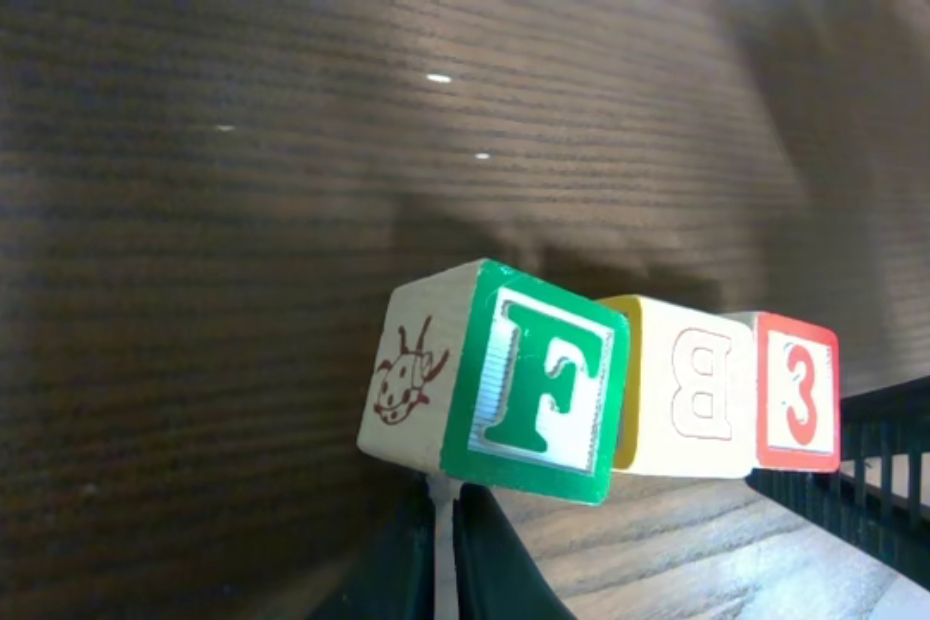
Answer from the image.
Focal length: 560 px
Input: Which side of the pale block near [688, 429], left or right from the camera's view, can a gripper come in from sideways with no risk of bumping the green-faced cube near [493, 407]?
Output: right
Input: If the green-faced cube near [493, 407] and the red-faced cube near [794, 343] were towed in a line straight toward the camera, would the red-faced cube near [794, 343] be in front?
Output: no
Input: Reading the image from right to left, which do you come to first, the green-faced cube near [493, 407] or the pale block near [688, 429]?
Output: the pale block
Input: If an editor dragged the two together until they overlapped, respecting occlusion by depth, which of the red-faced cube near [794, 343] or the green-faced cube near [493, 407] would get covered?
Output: the red-faced cube
